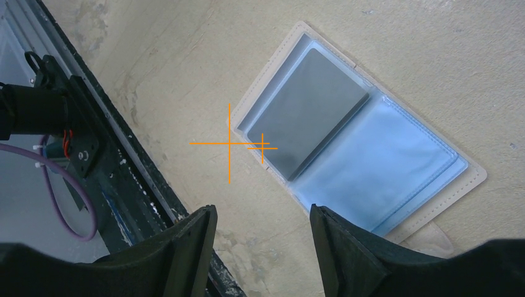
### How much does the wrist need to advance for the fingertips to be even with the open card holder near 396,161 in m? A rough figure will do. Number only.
0.03

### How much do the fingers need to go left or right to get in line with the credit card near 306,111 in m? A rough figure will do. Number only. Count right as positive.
0.03

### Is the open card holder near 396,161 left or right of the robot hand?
right

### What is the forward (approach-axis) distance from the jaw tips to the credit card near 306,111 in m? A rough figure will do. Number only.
0.07

